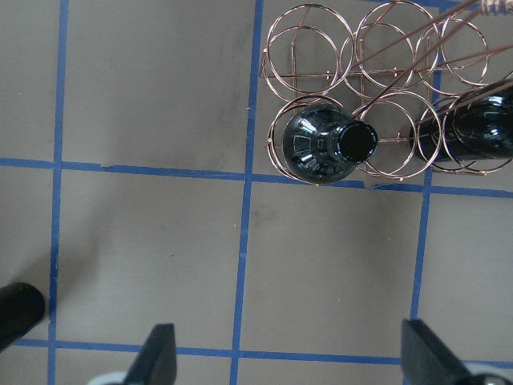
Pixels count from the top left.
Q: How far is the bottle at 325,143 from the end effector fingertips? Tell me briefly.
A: The straight-line distance between the gripper tips and the bottle at 325,143 is 15.8 cm.
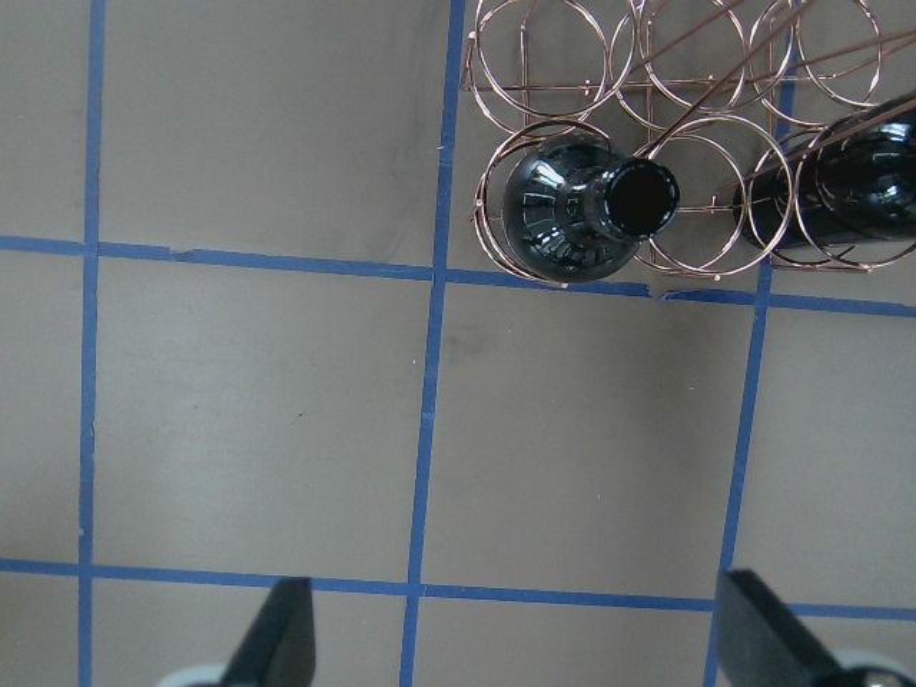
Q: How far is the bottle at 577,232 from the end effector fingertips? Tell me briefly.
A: The straight-line distance between the gripper tips and the bottle at 577,232 is 17.1 cm.
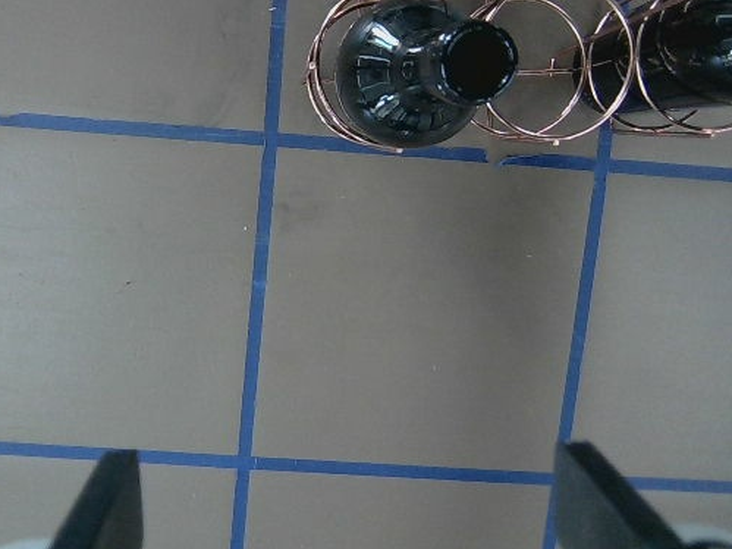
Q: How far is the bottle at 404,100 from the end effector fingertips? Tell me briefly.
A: The straight-line distance between the gripper tips and the bottle at 404,100 is 17.6 cm.
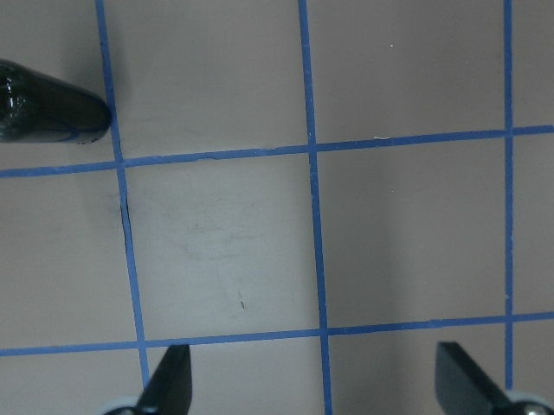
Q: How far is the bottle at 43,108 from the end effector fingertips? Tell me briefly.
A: The straight-line distance between the gripper tips and the bottle at 43,108 is 33.4 cm.
